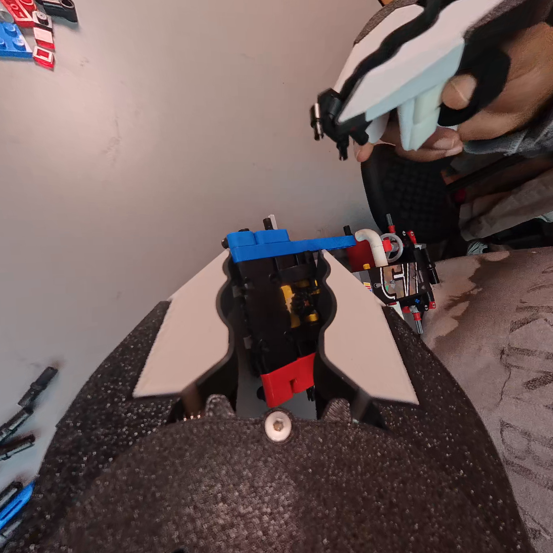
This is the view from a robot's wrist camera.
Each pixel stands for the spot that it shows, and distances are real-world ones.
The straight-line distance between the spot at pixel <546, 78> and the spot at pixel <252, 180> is 8.2 inches.
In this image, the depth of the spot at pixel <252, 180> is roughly 7.6 inches.
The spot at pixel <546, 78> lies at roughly 6.0 inches from the camera.
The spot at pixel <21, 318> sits 4.3 inches from the camera.
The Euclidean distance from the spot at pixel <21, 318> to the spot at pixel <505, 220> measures 68.7 inches.
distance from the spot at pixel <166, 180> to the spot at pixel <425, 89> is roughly 6.2 inches
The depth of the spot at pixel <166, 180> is 6.1 inches.
